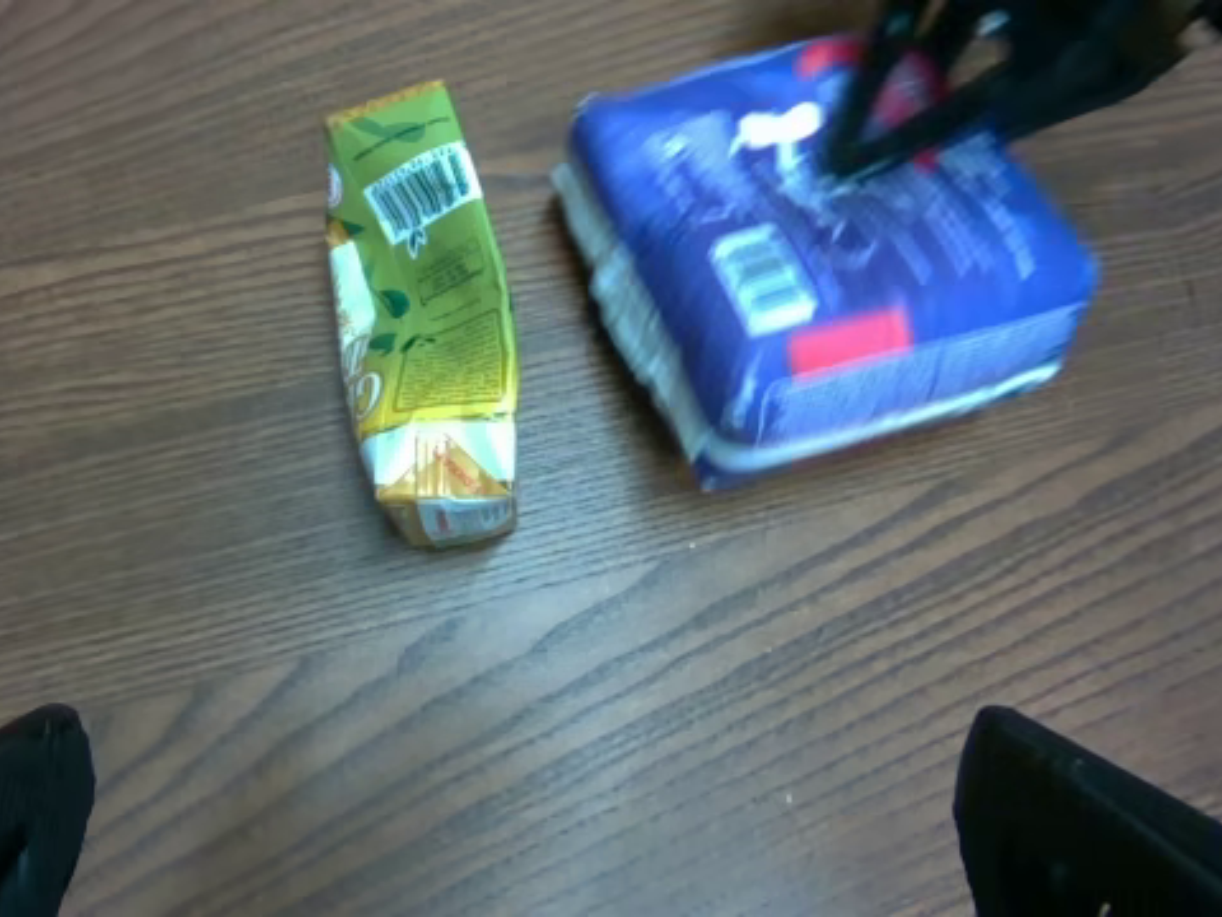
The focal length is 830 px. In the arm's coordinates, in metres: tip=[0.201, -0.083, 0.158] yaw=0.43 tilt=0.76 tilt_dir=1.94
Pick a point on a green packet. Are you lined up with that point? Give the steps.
Green packet: at (418, 276)
Spot straight below the gripper: (471, 733)
Offset right in the picture ~ -0.019 m
Offset up in the picture ~ 0.126 m
Picture right, in the arm's axes = (cos(yaw), sin(yaw)) = (cos(0.43), sin(0.43)) = (0.909, 0.417)
Picture up, in the arm's axes = (-sin(yaw), cos(yaw)) = (-0.417, 0.909)
Move = offset right * picture right + offset up * picture up = -0.019 * (0.909, 0.417) + 0.126 * (-0.417, 0.909) = (-0.070, 0.107) m
Goal = tip + move = (0.201, -0.083) + (-0.070, 0.107) = (0.131, 0.024) m
Distance to move = sqrt((-0.070)**2 + 0.107**2) = 0.128 m
Lined up (within 0.02 m)? 0.128 >= 0.02, so no
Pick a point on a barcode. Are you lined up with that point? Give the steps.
Barcode: at (431, 187)
Spot straight below the gripper: (471, 733)
Offset right in the picture ~ -0.017 m
Offset up in the picture ~ 0.151 m
Picture right, in the arm's axes = (cos(yaw), sin(yaw)) = (cos(0.43), sin(0.43)) = (0.909, 0.417)
Picture up, in the arm's axes = (-sin(yaw), cos(yaw)) = (-0.417, 0.909)
Move = offset right * picture right + offset up * picture up = -0.017 * (0.909, 0.417) + 0.151 * (-0.417, 0.909) = (-0.078, 0.130) m
Goal = tip + move = (0.201, -0.083) + (-0.078, 0.130) = (0.123, 0.047) m
Distance to move = sqrt((-0.078)**2 + 0.130**2) = 0.152 m
Lined up (within 0.02 m)? 0.152 >= 0.02, so no
